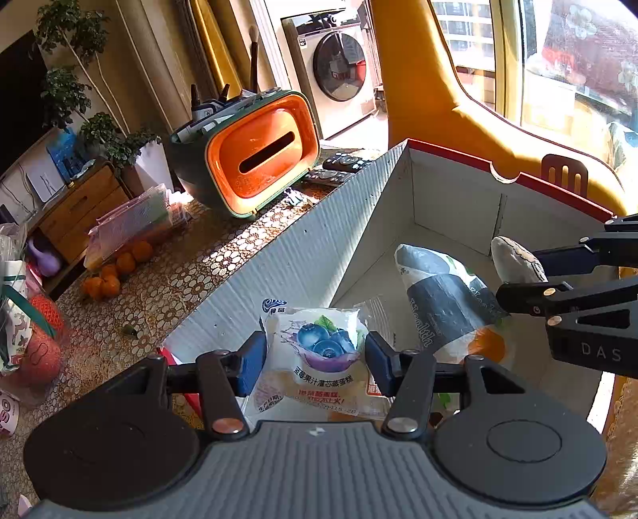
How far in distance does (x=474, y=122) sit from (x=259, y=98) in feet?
1.343

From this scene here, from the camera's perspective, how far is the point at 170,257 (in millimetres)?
411

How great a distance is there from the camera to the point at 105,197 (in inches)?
48.45

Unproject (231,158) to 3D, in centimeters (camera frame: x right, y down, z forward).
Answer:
(-10.4, -13.2, 34.3)

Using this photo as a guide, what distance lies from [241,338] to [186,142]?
0.266m

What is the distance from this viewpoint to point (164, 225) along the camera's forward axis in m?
0.431

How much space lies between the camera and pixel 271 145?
37.8 cm

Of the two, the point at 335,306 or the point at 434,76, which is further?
the point at 434,76

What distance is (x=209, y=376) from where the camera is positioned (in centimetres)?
8.0

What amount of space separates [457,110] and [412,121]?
100 millimetres

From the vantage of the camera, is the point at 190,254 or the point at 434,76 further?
the point at 434,76

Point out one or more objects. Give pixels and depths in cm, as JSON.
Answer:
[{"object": "blueberry cake packet", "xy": [319, 351], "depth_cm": 13.5}, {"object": "open white cardboard box", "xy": [288, 255], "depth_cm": 21.4}, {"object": "pink plastic case", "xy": [136, 228], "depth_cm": 41.5}]

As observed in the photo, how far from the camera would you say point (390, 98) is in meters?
0.551

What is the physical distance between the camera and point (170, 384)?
0.275 ft

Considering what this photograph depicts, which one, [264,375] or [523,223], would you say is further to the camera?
[523,223]

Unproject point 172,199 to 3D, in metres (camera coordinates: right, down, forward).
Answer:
(-0.253, -0.117, 0.477)

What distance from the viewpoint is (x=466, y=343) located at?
5.69 inches

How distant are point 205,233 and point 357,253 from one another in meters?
0.257
